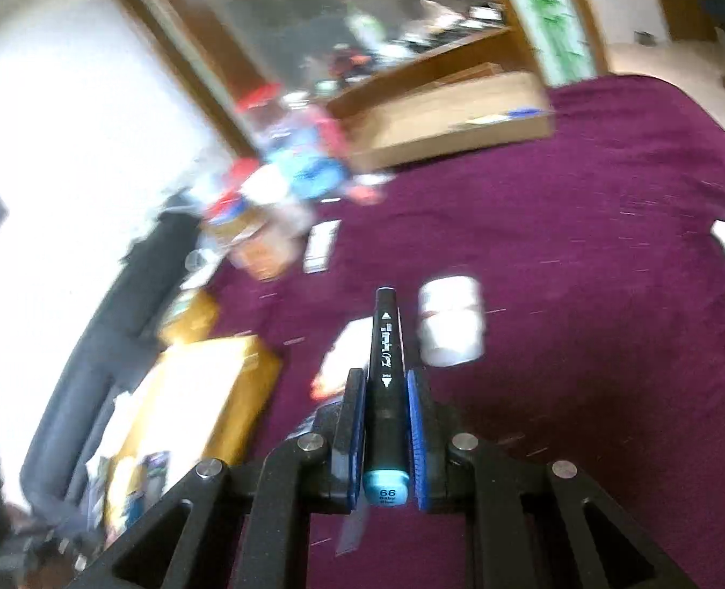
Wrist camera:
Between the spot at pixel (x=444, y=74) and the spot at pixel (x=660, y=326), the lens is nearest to the spot at pixel (x=660, y=326).
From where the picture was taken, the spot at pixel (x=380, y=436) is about nine centimetres away.
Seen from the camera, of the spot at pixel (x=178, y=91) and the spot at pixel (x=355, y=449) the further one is the spot at pixel (x=178, y=91).
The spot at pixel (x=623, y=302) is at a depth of eighteen centimetres.
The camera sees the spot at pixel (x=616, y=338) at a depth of seventeen centimetres.
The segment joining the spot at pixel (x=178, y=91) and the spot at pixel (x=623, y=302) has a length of two hundred six centimetres.
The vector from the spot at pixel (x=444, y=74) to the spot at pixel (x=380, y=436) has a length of one hundred fifteen centimetres.
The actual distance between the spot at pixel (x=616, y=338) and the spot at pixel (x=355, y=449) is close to nineteen centimetres.
